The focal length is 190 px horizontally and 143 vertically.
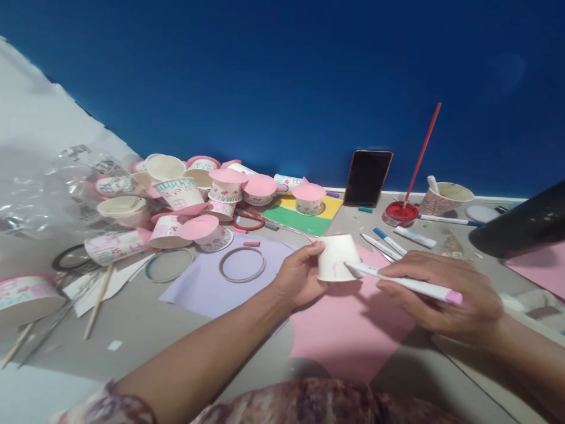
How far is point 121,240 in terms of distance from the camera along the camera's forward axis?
365mm

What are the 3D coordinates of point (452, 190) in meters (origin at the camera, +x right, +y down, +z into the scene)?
(0.358, -0.060, 0.351)

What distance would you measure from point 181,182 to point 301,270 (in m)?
0.282

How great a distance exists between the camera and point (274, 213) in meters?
0.487

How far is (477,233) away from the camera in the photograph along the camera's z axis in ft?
1.034

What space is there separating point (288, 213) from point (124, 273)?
0.356 metres

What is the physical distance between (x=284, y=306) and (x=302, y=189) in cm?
26.8

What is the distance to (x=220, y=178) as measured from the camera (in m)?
0.378

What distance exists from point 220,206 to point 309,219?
222 mm

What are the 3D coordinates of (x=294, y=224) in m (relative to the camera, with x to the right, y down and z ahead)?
(0.035, 0.045, 0.493)

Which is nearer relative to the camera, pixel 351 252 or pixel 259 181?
pixel 351 252

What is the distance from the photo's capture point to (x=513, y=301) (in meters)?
0.248

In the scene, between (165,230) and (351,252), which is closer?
(351,252)

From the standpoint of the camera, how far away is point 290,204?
0.461 m

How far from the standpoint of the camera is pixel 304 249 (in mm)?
251

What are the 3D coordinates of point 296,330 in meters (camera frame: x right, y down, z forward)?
(0.021, 0.230, 0.273)

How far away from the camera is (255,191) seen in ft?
1.300

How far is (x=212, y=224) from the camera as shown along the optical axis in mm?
351

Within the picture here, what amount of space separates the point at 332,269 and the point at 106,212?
1.277ft

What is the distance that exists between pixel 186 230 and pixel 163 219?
2.88 inches
